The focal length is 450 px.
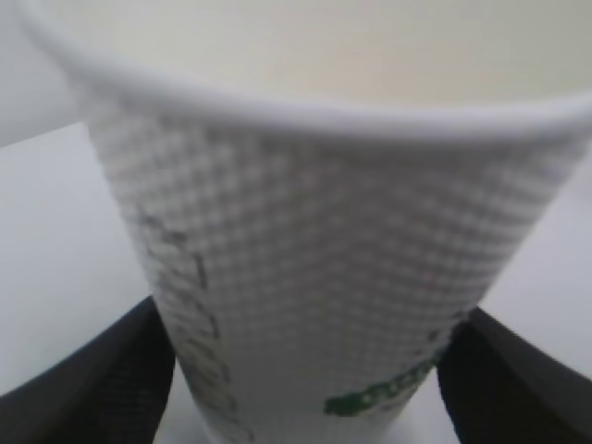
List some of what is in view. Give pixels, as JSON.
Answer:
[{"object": "cup", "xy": [324, 277]}]

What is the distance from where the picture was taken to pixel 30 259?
0.581 feet

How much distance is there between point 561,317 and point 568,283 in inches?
0.81

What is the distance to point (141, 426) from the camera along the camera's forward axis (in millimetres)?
88

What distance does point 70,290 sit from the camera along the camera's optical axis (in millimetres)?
166

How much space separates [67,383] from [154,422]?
0.084 feet

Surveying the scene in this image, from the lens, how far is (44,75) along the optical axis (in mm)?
258

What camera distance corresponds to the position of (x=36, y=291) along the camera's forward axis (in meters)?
0.165

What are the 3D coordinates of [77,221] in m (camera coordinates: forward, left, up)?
(0.196, 0.093, -0.006)

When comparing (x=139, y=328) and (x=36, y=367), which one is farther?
(x=36, y=367)

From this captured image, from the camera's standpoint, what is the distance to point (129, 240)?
0.619 feet

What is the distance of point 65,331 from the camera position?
6.00 inches

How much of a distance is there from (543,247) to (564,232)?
0.018 metres

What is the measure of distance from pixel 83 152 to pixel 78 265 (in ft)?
0.277

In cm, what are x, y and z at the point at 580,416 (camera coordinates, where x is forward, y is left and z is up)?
(6.5, -4.0, -3.0)

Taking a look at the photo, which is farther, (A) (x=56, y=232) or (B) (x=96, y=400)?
(A) (x=56, y=232)

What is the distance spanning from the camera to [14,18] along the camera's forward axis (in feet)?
0.765

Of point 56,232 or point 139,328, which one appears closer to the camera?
point 139,328
